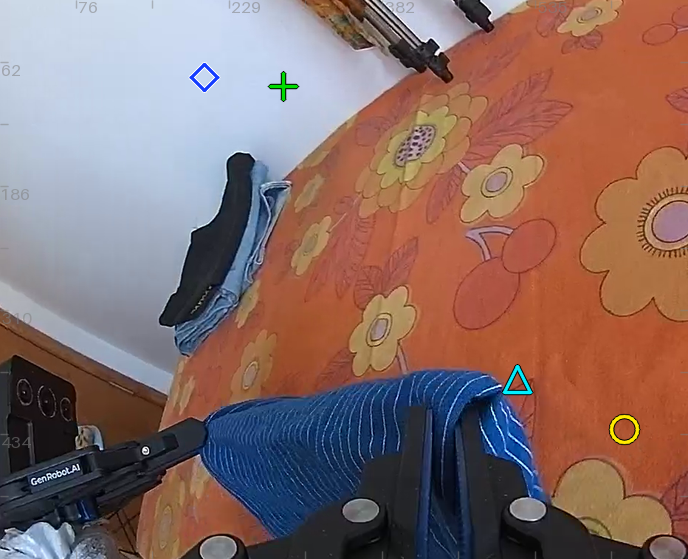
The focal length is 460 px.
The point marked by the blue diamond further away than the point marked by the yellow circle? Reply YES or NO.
YES.
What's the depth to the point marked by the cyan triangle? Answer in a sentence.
From the look of it, the point marked by the cyan triangle is 21 centimetres from the camera.
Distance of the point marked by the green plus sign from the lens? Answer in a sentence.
The point marked by the green plus sign has a depth from the camera of 61 centimetres.
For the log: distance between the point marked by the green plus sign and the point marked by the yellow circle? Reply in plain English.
Straight-line distance, the point marked by the green plus sign to the point marked by the yellow circle: 61 centimetres.
